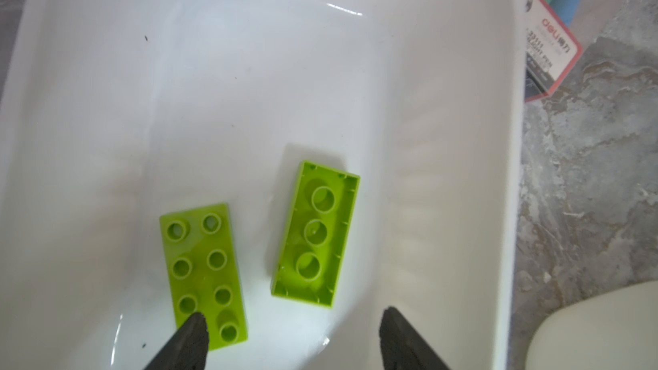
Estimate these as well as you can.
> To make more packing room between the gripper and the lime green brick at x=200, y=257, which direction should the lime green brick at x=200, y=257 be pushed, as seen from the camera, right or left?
left
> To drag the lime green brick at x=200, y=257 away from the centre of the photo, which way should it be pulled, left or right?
left
